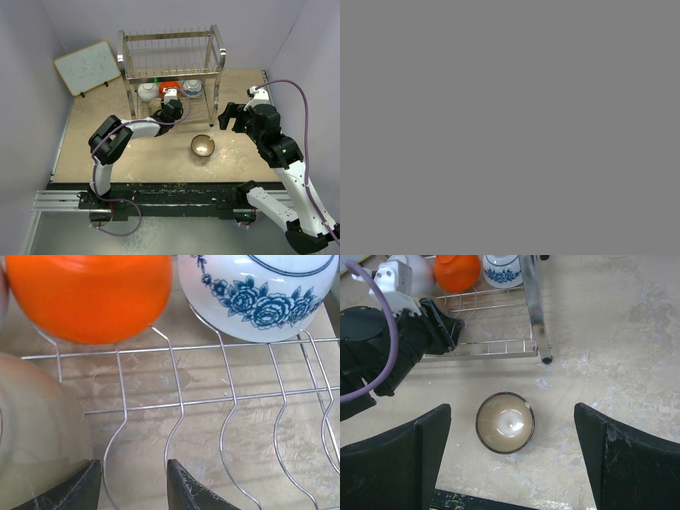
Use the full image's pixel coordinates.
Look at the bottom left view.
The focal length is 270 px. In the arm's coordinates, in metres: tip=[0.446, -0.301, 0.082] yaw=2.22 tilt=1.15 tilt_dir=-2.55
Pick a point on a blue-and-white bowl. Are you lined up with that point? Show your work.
Blue-and-white bowl: pixel (254, 288)
Going straight down, the gripper lands at: (126, 477)
Offset right in the picture ≈ 0.071 m
Offset up in the picture ≈ 0.107 m
Picture right, in the arm's axes = (cos(yaw), sin(yaw)) = (cos(2.22), sin(2.22)) = (-0.605, 0.797)
Picture up, in the arm's axes = (-sin(yaw), cos(yaw)) = (-0.797, -0.605)
Move = offset right · picture right + offset up · picture up = 0.071 · (-0.605, 0.797) + 0.107 · (-0.797, -0.605) = (-0.128, -0.008) m
Goal = tip + move = (0.446, -0.301) + (-0.128, -0.008) = (0.318, -0.309) m
Distance to move = √((-0.128)² + (-0.008)²) = 0.128 m
Lined up (within 0.02 m)? 0.128 ≥ 0.02, so no
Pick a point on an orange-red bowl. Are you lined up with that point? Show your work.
Orange-red bowl: pixel (90, 288)
Going straight down, the gripper lands at: (126, 477)
Offset right in the picture ≈ -0.029 m
Offset up in the picture ≈ 0.096 m
Picture right, in the arm's axes = (cos(yaw), sin(yaw)) = (cos(2.22), sin(2.22)) = (-0.605, 0.797)
Picture up, in the arm's axes = (-sin(yaw), cos(yaw)) = (-0.797, -0.605)
Move = offset right · picture right + offset up · picture up = -0.029 · (-0.605, 0.797) + 0.096 · (-0.797, -0.605) = (-0.059, -0.081) m
Goal = tip + move = (0.446, -0.301) + (-0.059, -0.081) = (0.387, -0.382) m
Distance to move = √((-0.059)² + (-0.081)²) = 0.100 m
Lined up (within 0.02 m)? 0.100 ≥ 0.02, so no
